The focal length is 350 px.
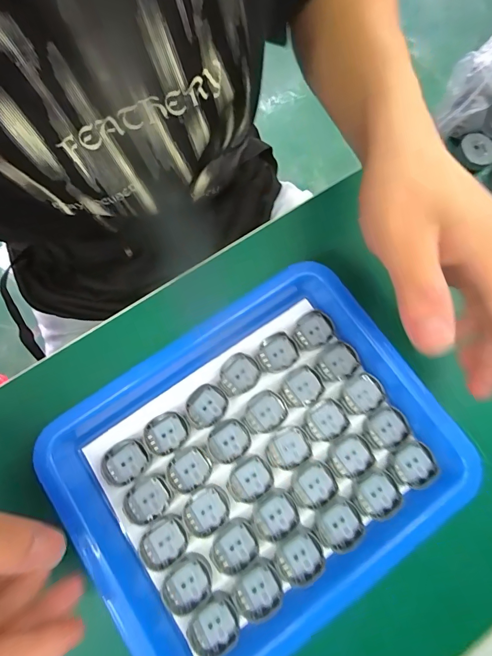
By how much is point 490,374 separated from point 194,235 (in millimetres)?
270

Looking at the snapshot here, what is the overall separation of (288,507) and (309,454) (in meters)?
0.03

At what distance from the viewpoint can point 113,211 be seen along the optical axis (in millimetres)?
259

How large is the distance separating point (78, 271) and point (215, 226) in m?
0.14

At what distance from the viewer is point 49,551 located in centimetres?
16.6

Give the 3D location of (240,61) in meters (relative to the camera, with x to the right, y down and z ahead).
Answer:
(-0.003, -0.166, 0.221)

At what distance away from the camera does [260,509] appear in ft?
0.71

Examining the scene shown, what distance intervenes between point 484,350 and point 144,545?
22.1 cm

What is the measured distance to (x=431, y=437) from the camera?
22.0cm

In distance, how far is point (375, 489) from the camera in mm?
218

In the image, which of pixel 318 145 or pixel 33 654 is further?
pixel 318 145

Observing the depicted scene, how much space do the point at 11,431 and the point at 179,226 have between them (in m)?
0.22

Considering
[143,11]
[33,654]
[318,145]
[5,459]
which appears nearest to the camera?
[33,654]

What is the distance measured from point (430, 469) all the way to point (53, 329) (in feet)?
1.35

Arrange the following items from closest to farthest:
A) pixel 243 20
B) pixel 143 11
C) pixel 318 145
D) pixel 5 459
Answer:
pixel 143 11
pixel 243 20
pixel 5 459
pixel 318 145

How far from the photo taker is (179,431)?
22.5cm

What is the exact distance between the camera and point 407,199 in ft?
0.53

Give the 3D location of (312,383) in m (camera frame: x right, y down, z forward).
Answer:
(0.044, 0.037, 0.235)

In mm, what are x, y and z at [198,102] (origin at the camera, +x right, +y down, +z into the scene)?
(-29, -139, 219)

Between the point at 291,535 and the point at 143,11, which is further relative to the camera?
the point at 291,535

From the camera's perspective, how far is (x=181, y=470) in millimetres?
220

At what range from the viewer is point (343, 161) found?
3.478ft

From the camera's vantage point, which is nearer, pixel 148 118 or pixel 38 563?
pixel 38 563
